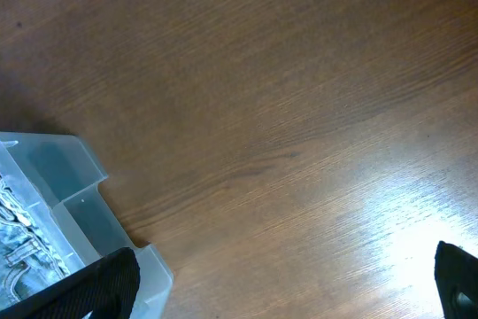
Projected onto the approach axis, the distance from the fingertips to the jeans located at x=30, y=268 comes to 0.137 metres.
To face the jeans head-on, the hand should translate 0.242 metres left and 0.145 metres down.
